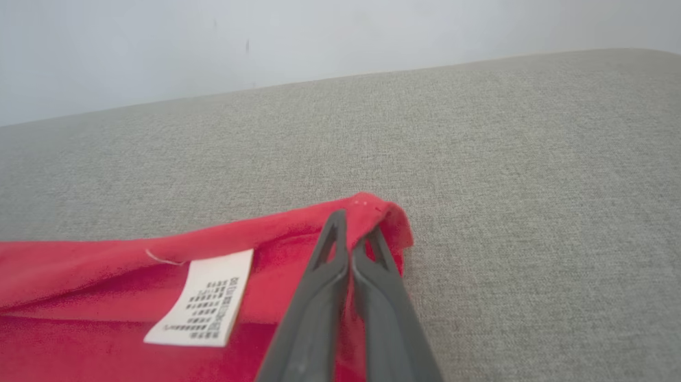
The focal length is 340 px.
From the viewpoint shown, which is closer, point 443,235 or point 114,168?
point 443,235

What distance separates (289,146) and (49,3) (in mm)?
485

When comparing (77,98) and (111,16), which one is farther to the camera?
(77,98)

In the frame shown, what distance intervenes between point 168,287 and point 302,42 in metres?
0.408

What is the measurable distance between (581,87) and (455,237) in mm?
188

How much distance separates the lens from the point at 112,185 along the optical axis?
239mm

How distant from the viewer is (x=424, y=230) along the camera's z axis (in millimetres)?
161

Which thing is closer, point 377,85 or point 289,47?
point 377,85

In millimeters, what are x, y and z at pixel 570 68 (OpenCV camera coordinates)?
(199, -107, 280)

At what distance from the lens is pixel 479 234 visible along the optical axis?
15.4cm

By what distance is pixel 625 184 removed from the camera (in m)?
0.162

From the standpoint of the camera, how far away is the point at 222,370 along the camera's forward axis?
12.4 centimetres

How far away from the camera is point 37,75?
21.53 inches

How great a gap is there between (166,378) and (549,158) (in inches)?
8.53

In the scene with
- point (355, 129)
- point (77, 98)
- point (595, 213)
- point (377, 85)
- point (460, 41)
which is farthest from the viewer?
point (77, 98)

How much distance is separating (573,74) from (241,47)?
0.410 metres

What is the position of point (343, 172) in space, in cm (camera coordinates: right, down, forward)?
(0.3, -1.1, 20.5)

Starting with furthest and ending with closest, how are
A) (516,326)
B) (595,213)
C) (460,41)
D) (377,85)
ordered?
(460,41) → (377,85) → (595,213) → (516,326)

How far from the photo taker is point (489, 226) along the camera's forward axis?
0.157m

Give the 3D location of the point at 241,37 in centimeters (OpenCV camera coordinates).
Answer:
(-13.3, -21.0, 47.8)

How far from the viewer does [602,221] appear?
0.147 metres

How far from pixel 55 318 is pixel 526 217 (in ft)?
0.735

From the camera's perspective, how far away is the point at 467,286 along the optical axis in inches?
5.35
